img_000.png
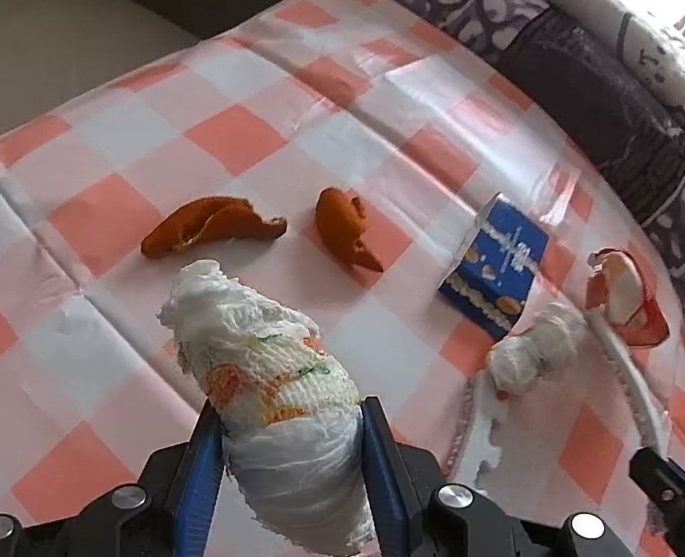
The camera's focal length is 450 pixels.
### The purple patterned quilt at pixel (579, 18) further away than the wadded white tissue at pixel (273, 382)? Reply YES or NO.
YES.

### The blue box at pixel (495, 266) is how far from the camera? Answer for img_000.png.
11.8 inches.

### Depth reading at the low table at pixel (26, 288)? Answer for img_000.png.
8.2 inches.

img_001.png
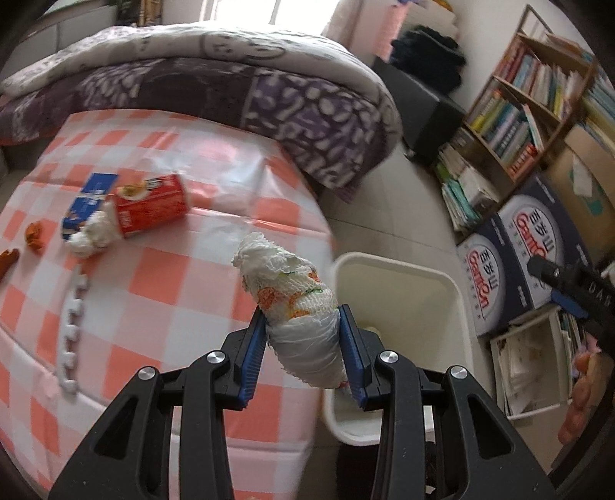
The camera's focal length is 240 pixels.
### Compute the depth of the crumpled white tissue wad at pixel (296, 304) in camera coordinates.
4.1 inches.

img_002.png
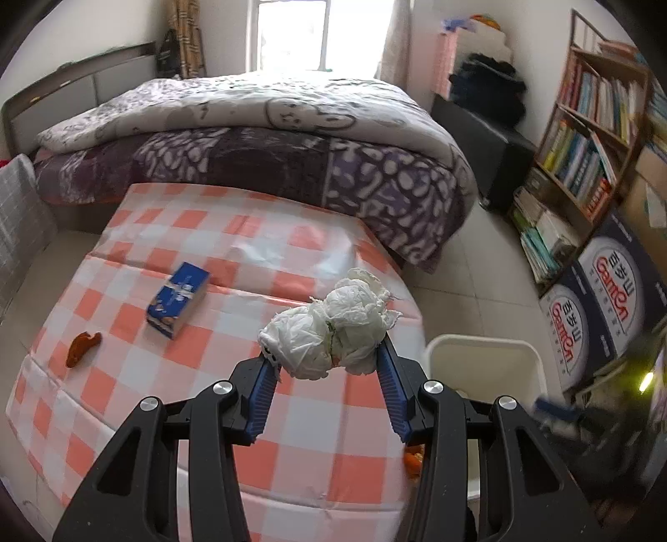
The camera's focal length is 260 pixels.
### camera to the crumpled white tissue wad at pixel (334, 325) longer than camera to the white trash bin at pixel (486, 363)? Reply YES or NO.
NO.

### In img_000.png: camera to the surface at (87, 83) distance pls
27.0 inches.

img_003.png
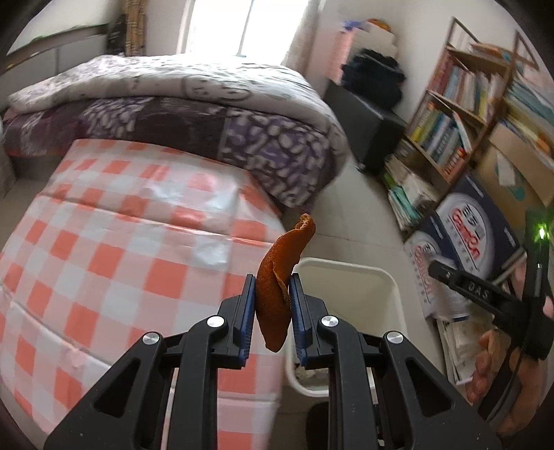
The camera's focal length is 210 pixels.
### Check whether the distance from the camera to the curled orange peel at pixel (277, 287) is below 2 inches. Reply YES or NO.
NO.

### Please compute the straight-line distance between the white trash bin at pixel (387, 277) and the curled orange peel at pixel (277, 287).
14.3 inches.

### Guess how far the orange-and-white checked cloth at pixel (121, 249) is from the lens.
11.3 inches.

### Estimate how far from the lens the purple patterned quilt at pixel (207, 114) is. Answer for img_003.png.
18.9 inches.

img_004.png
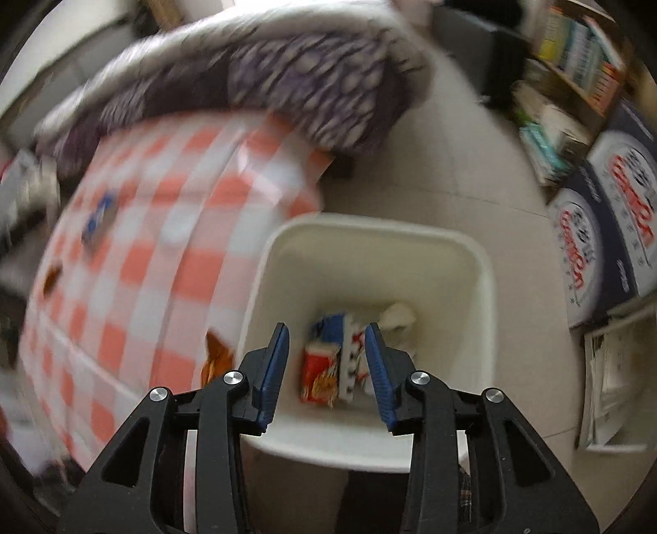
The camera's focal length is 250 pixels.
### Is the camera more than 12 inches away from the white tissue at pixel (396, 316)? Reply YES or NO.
YES.

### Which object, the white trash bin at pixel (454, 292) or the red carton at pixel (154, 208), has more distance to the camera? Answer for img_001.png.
The white trash bin.

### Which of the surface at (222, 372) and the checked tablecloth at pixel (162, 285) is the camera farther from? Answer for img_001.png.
The checked tablecloth at pixel (162, 285).

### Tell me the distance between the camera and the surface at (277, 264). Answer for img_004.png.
10.4 inches.

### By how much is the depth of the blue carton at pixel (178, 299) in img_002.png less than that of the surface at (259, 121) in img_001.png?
4.5 inches.

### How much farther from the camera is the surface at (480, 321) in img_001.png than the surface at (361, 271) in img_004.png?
12.3 inches.

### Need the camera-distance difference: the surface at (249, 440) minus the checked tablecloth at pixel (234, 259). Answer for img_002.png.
-12.4 inches.

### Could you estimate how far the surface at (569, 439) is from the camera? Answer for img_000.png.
10.8 inches.

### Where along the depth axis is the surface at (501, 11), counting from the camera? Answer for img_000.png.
18.6 inches.

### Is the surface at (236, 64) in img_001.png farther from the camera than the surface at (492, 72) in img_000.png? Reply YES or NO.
NO.

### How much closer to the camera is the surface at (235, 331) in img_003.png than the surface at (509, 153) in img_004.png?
23.0 inches.

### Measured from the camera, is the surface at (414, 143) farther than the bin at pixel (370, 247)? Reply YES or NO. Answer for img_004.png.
YES.

